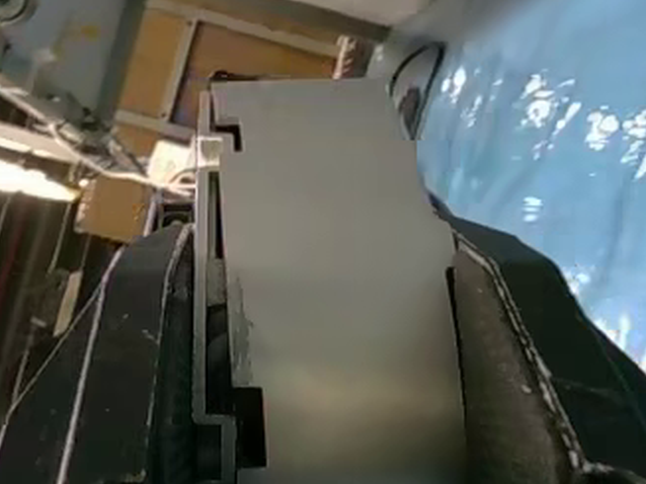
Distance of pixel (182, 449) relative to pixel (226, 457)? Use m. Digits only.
0.005
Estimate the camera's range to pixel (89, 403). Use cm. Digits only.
6.5
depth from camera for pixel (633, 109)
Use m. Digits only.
0.407
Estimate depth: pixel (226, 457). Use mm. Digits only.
75
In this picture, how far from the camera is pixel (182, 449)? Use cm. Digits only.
7.1
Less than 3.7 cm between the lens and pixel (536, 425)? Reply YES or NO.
NO.
